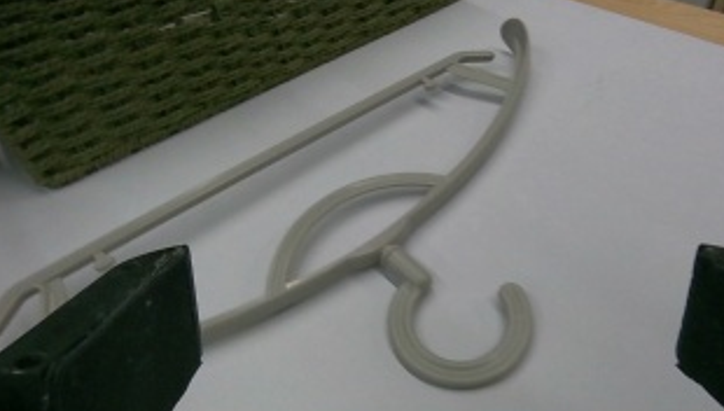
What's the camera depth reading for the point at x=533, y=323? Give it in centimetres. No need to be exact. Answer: That's 22 cm.
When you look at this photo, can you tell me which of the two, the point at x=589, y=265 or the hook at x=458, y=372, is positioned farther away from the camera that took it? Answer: The point at x=589, y=265 sits farther back.
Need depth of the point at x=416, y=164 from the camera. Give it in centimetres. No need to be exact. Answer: I'd say 31 cm.
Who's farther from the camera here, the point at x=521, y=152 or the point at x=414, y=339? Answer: Looks like the point at x=521, y=152.
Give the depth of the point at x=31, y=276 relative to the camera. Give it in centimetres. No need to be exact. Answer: The depth is 27 cm.
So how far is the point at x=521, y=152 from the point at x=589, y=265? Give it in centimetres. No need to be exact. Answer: It comes to 9 cm.
